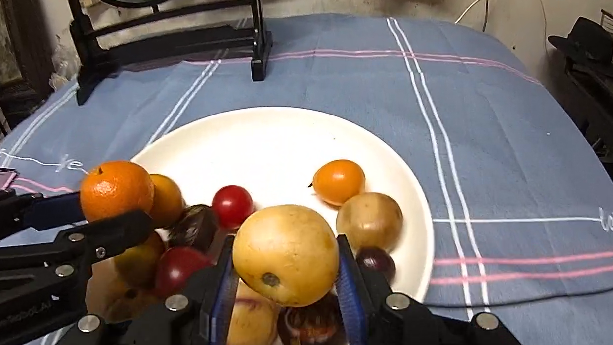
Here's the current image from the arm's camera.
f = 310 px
[request] I'd like to know the width of the pale yellow round fruit at x=285, y=254. Answer in cm.
[reply] 3.7 cm
[request] Who's closer to the camera, the pale yellow round fruit at x=285, y=254 or the white oval plate?
[reply] The pale yellow round fruit
[request] Q: distance between the white oval plate at x=268, y=150 and the pale yellow round fruit at x=285, y=254? Answer in cm.
[reply] 19.1 cm
